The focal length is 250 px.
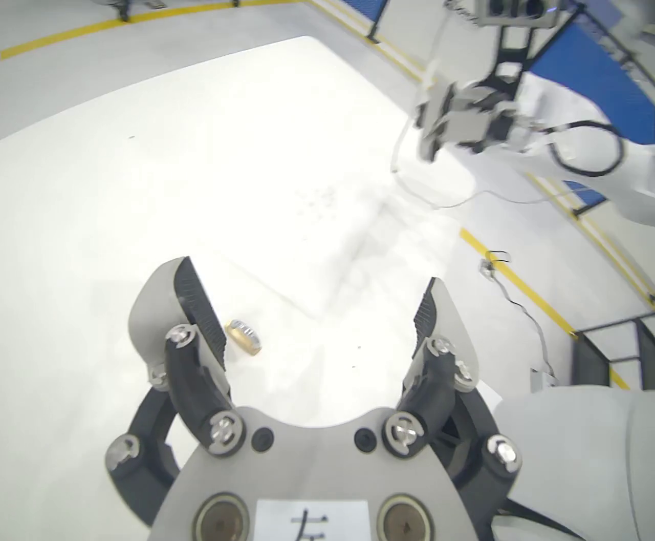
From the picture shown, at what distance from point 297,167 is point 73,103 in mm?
1525

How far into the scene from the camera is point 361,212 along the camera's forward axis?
1.380ft

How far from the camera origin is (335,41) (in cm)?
216.2

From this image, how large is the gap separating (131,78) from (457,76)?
2.81m

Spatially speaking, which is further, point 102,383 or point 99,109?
point 99,109

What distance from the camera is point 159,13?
1574mm

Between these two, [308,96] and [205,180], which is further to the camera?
[308,96]

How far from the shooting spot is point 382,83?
2139mm

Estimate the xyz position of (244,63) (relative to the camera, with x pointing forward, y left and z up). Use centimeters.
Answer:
(46.4, 14.6, 41.1)

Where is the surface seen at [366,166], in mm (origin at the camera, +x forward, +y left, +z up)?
(476, -95, 204)

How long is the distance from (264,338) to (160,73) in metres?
1.85

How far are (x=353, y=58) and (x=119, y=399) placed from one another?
287.0 centimetres

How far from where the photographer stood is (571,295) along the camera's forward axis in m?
1.85

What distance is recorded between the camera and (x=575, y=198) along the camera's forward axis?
2.40 m

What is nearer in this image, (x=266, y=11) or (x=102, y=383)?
(x=102, y=383)

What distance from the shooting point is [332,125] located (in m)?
0.49

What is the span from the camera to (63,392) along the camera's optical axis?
19.9 cm

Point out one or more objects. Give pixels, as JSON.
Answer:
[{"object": "lock", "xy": [242, 337]}]
